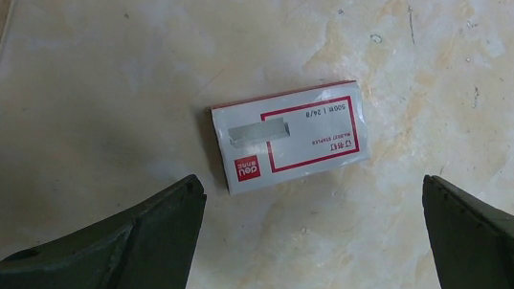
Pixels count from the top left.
Along the gripper's axis, how far is the box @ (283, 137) ahead of the jaws, in centimeters? Format: JSON
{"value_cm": 2.5}
